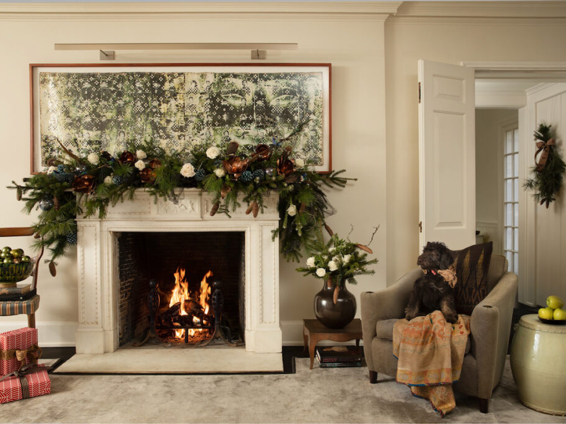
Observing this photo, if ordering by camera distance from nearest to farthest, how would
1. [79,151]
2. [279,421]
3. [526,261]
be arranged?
1. [279,421]
2. [79,151]
3. [526,261]

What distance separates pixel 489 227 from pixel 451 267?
396 centimetres

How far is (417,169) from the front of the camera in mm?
3816

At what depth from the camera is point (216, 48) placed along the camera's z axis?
3426mm

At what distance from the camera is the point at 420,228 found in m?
3.62

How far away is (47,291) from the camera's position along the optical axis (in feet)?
12.1

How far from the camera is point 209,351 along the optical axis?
135 inches

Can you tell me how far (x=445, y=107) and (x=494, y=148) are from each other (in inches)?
118

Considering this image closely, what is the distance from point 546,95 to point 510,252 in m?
2.16

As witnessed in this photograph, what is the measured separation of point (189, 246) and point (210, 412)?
1794 millimetres

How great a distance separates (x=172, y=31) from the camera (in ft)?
12.0

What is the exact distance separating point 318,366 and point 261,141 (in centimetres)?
185

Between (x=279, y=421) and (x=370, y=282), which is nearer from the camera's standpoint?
(x=279, y=421)

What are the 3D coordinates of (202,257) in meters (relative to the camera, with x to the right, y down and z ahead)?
(-0.75, 0.42, 3.99)

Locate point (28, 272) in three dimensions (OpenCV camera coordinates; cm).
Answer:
(-189, 45, 318)

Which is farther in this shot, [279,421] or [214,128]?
[214,128]

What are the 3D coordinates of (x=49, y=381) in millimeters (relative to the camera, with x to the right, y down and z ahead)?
(-1483, 1079, 2715)

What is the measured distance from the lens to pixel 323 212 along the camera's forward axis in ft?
11.8

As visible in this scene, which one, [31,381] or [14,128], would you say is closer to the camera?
[31,381]

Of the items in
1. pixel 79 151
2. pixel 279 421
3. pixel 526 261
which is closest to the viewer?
pixel 279 421

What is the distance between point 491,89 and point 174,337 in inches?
172

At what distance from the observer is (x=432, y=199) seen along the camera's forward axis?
3572 millimetres

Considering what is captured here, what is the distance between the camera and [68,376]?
9.78 feet
